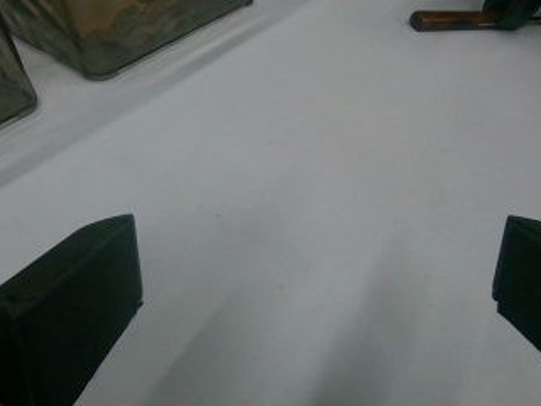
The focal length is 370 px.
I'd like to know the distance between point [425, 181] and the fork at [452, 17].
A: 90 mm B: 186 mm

B

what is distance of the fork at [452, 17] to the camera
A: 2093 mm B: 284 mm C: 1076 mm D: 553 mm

B

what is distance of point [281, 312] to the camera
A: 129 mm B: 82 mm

A

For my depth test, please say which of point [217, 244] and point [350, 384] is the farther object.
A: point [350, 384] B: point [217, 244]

B

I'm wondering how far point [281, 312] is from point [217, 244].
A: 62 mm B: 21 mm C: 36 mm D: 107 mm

C

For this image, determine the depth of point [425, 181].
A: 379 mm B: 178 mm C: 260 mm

B

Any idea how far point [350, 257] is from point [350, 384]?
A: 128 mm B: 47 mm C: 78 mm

B

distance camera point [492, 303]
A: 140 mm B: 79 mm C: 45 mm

A

